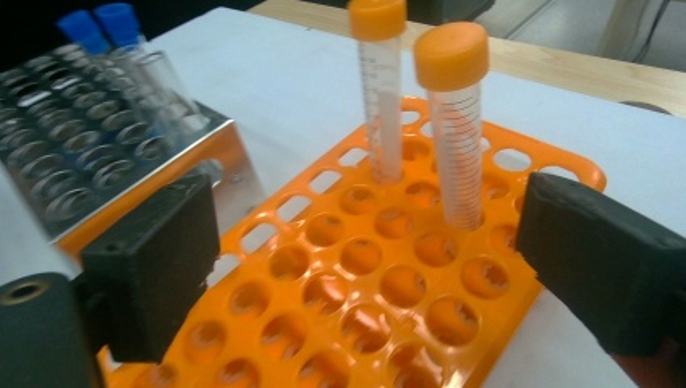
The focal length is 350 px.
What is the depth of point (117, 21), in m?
0.181
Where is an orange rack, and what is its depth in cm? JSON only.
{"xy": [372, 298], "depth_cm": 13.8}
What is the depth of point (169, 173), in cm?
17.9
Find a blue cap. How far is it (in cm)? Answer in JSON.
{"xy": [122, 28], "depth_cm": 18.4}
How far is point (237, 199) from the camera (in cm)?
22.2
